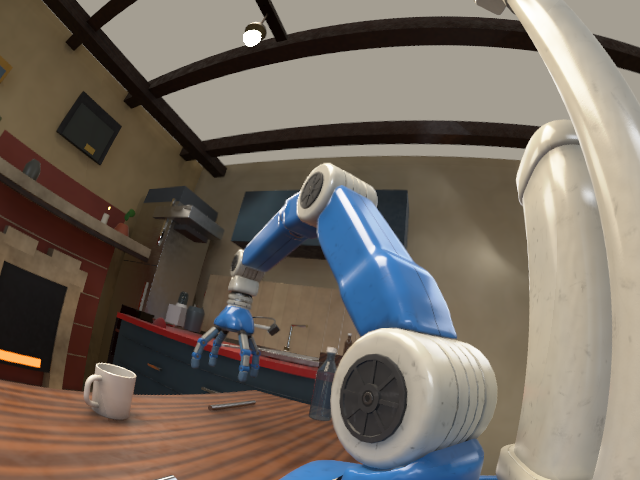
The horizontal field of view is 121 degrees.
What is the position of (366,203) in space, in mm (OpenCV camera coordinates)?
(63, -50, 406)

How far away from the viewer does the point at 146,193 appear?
10.204 ft

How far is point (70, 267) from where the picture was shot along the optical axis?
1.917 meters

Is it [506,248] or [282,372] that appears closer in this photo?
[282,372]

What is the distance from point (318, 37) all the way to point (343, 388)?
7.302 feet

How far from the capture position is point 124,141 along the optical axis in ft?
8.913

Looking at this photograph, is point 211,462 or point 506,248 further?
point 506,248

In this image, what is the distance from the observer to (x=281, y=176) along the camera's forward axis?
11.440ft

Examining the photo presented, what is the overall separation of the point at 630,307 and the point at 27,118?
10.737 feet

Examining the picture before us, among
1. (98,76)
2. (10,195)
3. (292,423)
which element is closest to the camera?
(292,423)

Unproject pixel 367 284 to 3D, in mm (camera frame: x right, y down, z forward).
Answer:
(43, 41, 272)

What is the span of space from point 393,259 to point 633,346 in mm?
214

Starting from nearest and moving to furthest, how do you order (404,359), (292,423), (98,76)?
(404,359)
(292,423)
(98,76)

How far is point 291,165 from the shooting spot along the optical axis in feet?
11.511

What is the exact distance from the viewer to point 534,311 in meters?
0.234

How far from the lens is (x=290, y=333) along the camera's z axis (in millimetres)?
2350

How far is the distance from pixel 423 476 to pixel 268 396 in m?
1.055

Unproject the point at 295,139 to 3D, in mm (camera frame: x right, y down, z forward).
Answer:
(-251, -1031, 2977)

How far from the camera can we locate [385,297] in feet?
0.812

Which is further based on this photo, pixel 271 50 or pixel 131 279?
pixel 131 279

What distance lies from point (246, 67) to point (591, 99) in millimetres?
2546

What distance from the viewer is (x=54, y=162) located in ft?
6.416

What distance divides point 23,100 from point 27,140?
37.4cm
